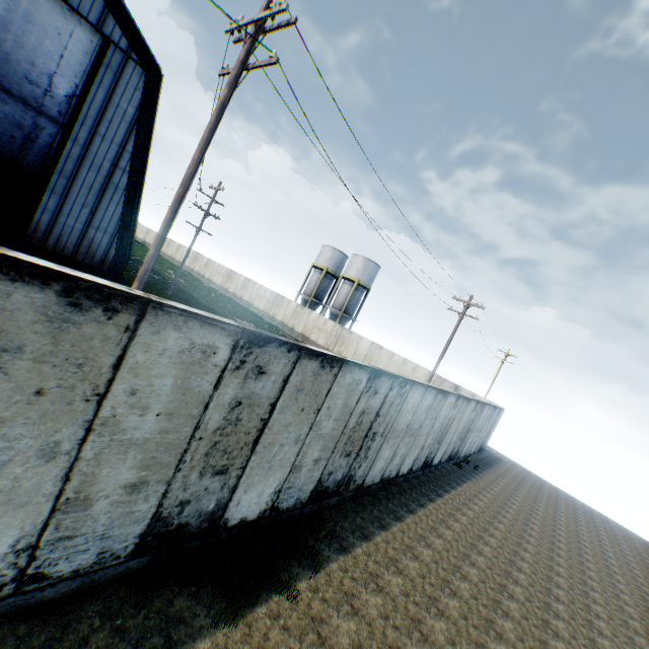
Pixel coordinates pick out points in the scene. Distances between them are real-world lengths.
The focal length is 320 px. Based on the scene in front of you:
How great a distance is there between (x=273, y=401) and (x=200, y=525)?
7.18 ft

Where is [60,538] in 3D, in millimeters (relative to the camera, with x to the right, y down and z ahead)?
(-2835, 2302, 3482)

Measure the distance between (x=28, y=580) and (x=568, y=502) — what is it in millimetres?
28727

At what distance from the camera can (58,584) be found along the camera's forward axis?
144 inches

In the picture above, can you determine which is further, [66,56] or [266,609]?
[66,56]

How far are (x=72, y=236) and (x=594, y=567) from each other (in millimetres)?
27848

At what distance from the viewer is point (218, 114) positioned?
7.07 metres

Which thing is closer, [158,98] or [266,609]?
[266,609]

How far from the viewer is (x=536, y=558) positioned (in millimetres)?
11188

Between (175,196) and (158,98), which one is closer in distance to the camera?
(175,196)

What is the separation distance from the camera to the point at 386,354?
2947cm

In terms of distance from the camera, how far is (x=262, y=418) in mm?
5059

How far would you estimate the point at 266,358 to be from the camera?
183 inches

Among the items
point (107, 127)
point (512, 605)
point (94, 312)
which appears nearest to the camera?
point (94, 312)

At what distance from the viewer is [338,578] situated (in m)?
6.16

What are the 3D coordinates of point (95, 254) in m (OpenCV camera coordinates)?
(-12.42, -3.83, 17.62)

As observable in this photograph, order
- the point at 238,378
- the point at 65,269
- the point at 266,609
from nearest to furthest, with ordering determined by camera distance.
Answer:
the point at 65,269, the point at 238,378, the point at 266,609

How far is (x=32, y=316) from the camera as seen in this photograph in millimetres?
2623

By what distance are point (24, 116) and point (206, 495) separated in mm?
18492

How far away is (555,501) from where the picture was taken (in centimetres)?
2055

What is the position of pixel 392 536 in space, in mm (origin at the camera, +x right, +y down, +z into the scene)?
(1758, 5457, 8336)

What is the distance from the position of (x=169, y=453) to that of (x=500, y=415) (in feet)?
78.5

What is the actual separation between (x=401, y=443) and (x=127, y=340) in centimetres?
891
